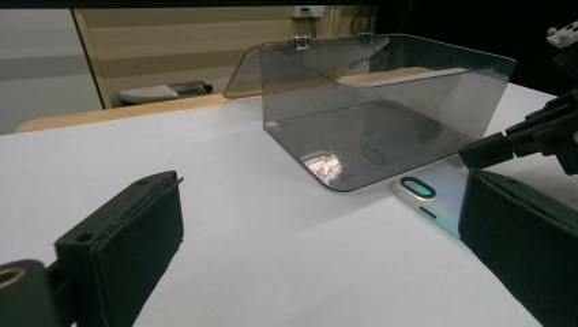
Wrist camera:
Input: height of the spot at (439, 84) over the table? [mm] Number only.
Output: 93
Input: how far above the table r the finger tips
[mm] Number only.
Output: 97
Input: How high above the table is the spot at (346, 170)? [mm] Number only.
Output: 27
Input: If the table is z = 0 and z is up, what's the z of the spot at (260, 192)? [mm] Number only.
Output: 0
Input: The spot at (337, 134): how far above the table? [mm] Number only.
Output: 60
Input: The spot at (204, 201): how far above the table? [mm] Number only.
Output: 0
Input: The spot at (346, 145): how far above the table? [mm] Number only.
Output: 51
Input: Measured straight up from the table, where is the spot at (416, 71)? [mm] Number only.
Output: 62
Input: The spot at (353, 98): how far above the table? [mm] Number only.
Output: 91
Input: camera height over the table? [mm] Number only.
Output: 161
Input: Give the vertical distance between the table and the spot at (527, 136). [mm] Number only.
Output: 58
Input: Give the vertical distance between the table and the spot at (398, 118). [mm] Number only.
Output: 68
